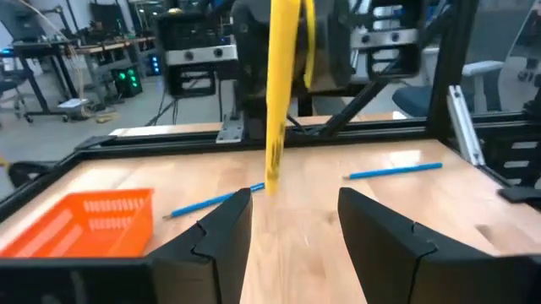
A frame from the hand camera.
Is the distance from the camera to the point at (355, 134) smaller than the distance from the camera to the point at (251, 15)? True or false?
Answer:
False
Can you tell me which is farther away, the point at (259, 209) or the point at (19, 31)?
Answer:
The point at (19, 31)
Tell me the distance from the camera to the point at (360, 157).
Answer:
19.4 inches
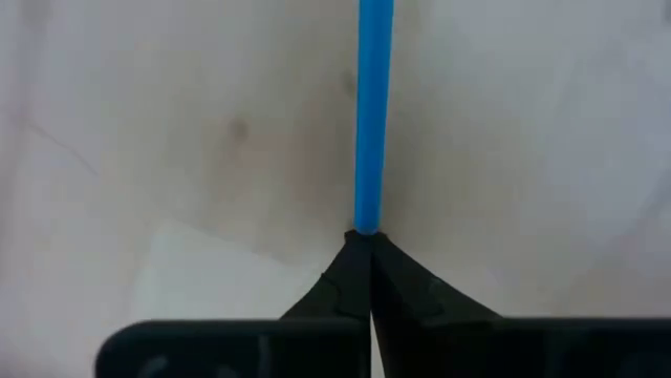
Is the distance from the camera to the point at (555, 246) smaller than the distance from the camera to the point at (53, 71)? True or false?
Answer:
False
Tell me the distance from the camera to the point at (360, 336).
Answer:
1.4 inches
